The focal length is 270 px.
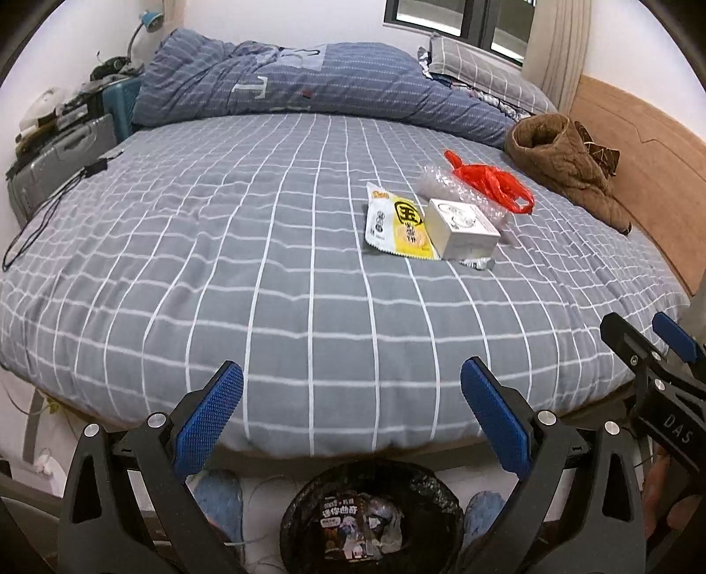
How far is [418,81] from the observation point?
719 millimetres

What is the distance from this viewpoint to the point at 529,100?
737 millimetres

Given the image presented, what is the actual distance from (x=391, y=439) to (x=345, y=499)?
41.1 centimetres

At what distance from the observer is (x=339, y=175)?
0.411 meters

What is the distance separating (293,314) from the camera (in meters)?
0.211

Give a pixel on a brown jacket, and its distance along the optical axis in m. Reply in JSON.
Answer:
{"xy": [565, 164], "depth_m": 0.522}

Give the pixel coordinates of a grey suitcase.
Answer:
[58, 164]

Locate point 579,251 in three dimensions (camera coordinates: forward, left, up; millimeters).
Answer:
(372, -431, 73)

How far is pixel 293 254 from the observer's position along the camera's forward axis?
263 mm

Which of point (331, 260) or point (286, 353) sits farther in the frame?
point (331, 260)

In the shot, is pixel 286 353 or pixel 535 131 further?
pixel 535 131

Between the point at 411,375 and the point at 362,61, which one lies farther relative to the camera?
the point at 362,61

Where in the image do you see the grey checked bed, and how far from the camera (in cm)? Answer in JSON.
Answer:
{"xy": [221, 247], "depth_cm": 25.1}

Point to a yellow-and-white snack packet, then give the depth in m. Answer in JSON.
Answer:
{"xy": [397, 223], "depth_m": 0.315}

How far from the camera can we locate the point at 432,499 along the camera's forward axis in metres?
0.315

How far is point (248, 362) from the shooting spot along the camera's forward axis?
18.3 cm

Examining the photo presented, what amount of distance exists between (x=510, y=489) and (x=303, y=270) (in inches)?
30.64

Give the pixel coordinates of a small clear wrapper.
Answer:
(479, 264)

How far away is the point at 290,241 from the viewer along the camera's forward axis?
0.277 metres

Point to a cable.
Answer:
(44, 212)

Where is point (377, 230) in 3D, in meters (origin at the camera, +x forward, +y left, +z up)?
(0.291, -0.030, 0.065)

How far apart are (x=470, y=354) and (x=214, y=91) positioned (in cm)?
105.0

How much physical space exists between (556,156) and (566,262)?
0.449 metres
